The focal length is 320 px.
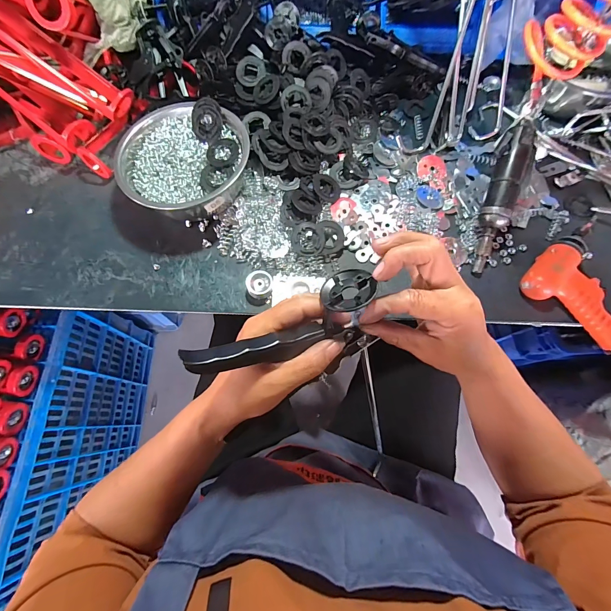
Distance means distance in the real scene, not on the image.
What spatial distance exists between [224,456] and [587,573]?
0.36m

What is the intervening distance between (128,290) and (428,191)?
477 millimetres

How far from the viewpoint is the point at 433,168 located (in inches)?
20.25

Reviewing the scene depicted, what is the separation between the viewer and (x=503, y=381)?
11.06 inches

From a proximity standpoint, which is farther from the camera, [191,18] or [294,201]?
[191,18]

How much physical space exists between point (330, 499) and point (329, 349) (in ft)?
0.49

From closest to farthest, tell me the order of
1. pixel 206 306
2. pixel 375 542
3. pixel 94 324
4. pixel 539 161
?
pixel 375 542 → pixel 206 306 → pixel 539 161 → pixel 94 324

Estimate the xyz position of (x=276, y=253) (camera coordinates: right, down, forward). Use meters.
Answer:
(-0.043, -0.076, 0.453)

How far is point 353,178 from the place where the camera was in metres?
0.50

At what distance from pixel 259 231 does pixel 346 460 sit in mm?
335

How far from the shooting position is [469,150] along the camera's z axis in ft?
1.80

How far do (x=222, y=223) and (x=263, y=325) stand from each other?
0.920 ft

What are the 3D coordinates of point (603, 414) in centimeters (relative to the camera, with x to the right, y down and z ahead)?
(51.7, 18.7, 58.2)

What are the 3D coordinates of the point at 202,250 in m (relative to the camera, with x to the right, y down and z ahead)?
(-0.154, -0.082, 0.462)

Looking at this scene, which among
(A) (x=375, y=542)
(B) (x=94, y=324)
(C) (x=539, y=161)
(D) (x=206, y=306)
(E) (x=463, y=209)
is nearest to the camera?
(A) (x=375, y=542)

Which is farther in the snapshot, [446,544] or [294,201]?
[294,201]

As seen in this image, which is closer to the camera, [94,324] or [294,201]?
[294,201]

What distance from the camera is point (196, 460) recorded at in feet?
0.91

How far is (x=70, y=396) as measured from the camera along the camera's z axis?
0.62 metres

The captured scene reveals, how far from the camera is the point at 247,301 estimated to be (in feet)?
1.44

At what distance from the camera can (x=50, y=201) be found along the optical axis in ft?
1.57

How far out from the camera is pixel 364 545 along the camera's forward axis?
253 millimetres

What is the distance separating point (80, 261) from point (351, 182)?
1.391ft
